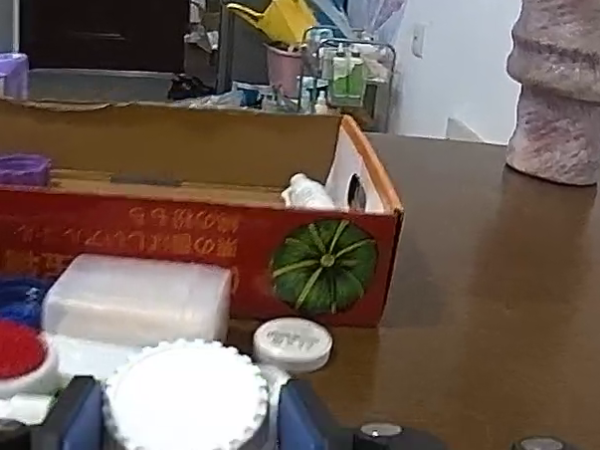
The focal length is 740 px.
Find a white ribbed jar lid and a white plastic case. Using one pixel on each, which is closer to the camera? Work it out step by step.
White ribbed jar lid: at (187, 418), depth ~ 12.9 cm
White plastic case: at (137, 297), depth ~ 35.9 cm
Depths: 12.9 < 35.9
Answer: white ribbed jar lid
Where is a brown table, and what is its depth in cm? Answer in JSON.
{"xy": [538, 299], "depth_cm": 45.8}
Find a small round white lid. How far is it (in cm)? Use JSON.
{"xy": [292, 341], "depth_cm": 37.7}
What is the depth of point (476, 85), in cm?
156.0
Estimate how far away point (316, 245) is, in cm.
39.7
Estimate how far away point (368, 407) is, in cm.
34.4
